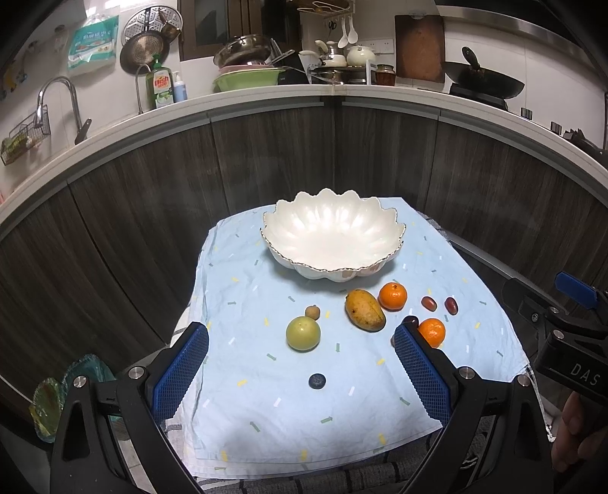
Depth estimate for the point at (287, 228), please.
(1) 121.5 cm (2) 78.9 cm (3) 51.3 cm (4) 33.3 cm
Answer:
3
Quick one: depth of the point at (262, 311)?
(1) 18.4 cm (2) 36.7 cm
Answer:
2
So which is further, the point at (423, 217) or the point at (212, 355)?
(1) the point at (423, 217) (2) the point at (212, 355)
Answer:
1
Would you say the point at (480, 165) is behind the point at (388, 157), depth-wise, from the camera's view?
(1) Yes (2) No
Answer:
2
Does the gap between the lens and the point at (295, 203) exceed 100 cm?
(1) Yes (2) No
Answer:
2
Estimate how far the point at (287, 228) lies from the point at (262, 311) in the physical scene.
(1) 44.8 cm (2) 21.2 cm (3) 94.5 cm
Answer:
2
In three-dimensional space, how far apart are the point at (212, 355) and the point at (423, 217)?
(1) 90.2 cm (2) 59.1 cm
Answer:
2
